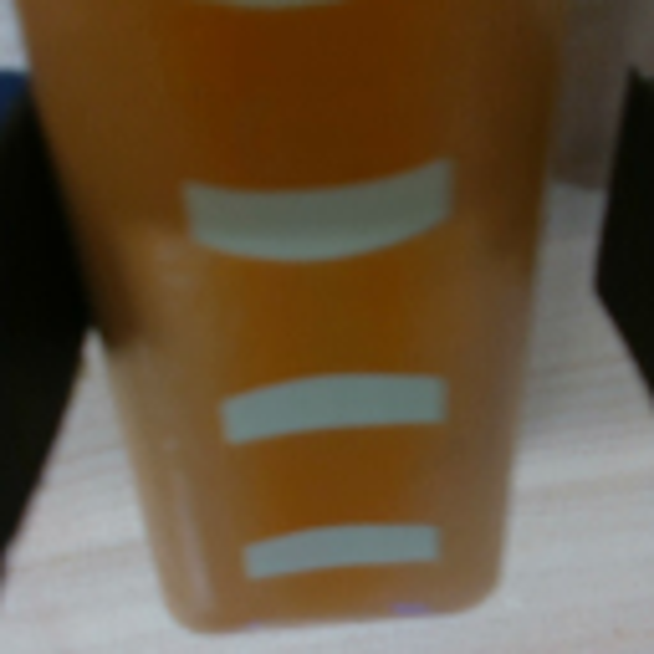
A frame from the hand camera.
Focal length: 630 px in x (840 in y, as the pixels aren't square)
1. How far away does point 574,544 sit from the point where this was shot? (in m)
0.108
